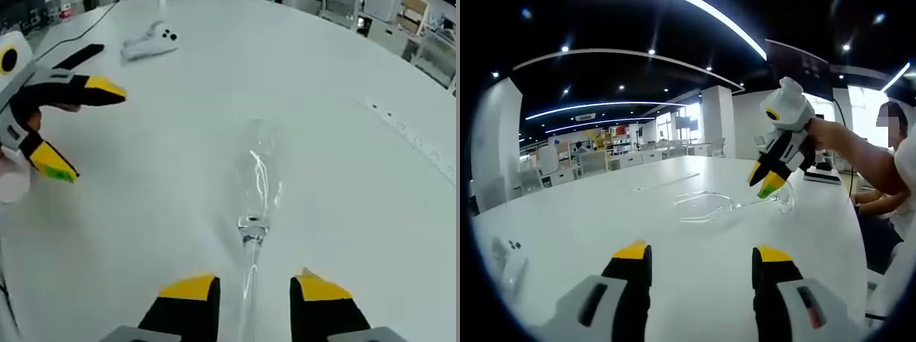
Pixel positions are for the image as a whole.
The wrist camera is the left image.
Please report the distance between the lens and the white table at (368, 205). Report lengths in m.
0.226 m.
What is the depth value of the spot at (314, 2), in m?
1.949 m.
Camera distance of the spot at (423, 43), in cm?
123.5 cm.
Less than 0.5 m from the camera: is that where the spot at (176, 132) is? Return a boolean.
True
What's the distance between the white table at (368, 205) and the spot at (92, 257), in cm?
29.9 cm.
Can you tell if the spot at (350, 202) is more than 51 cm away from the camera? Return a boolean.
False
